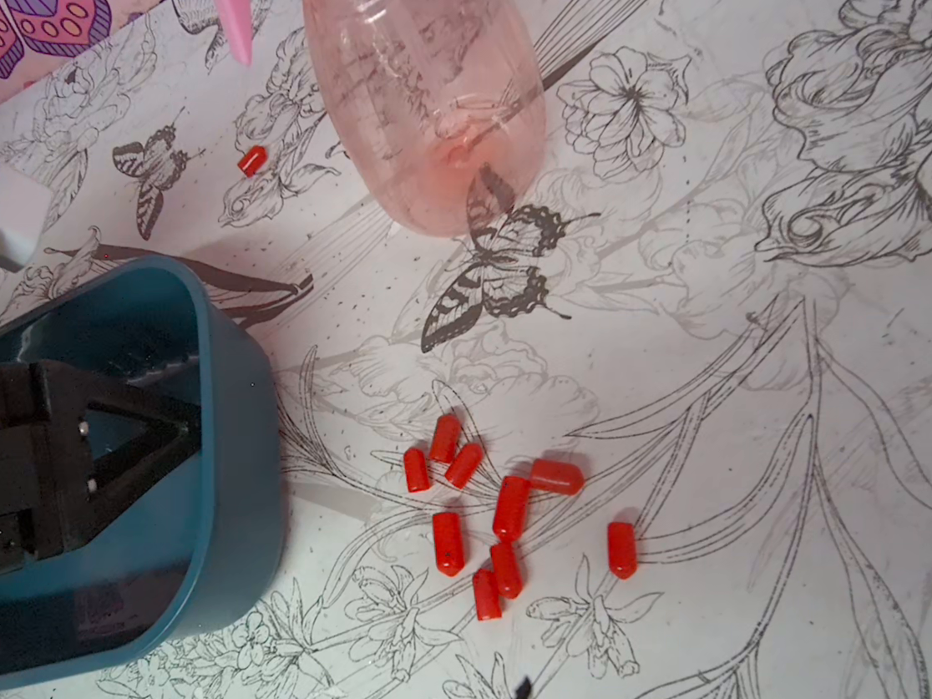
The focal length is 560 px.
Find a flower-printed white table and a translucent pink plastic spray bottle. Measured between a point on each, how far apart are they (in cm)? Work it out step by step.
Flower-printed white table: at (826, 622), depth: about 17.5 cm
Translucent pink plastic spray bottle: at (421, 102), depth: about 20.2 cm
Offset across the image: about 20.7 cm
Depth offset = 20.2 - 17.5 = 2.7 cm
Distance = sqrt(offset across the image^2 + depth offset^2) = sqrt(20.7^2 + 2.7^2) = 20.9 cm
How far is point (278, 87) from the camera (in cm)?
35.3
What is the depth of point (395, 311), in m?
0.272
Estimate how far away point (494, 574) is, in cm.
21.6
